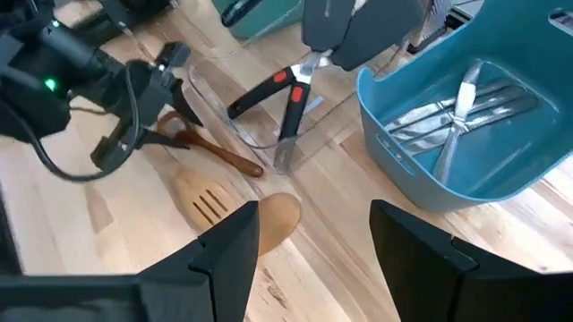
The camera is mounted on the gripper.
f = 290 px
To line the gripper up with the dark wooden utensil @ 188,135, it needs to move seventeen centimetres to the left.
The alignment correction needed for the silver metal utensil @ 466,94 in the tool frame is twenty-three centimetres to the right and zero centimetres up.
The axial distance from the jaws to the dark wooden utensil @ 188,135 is thirty-three centimetres.
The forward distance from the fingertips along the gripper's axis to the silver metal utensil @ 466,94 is thirty-one centimetres.
